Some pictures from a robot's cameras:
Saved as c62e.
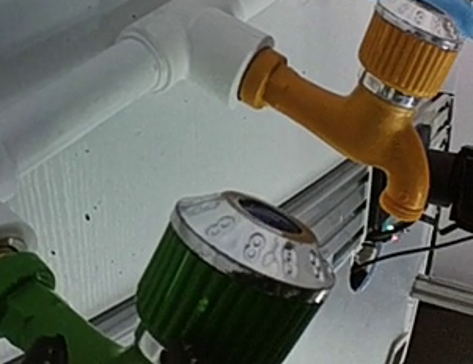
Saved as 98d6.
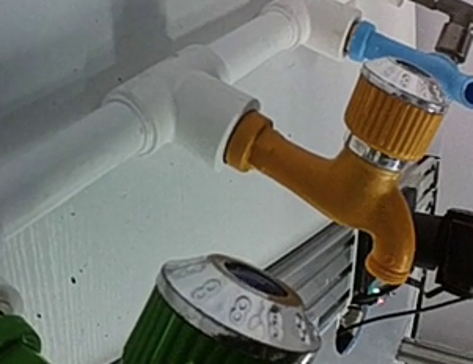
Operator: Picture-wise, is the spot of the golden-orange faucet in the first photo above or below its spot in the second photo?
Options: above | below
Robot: above
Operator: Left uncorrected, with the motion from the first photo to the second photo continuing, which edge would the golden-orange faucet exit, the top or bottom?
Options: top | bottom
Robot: bottom
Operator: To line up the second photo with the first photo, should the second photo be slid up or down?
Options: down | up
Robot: up
